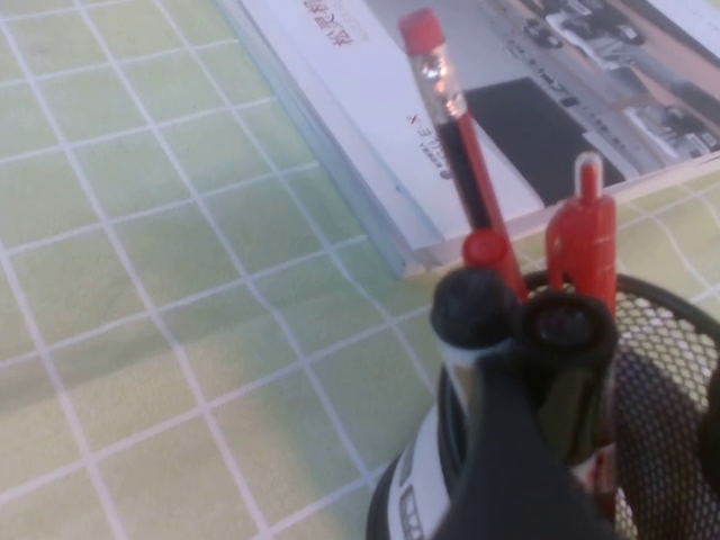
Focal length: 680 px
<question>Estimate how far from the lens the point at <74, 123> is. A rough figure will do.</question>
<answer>31cm.</answer>
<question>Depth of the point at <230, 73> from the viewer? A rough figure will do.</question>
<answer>35cm.</answer>
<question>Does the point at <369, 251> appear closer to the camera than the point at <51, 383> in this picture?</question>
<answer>No.</answer>
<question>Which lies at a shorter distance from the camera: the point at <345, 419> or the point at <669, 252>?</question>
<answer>The point at <345, 419>.</answer>
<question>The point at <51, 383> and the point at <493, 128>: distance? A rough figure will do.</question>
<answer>22cm.</answer>
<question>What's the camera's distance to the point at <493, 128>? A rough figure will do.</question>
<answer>32cm.</answer>
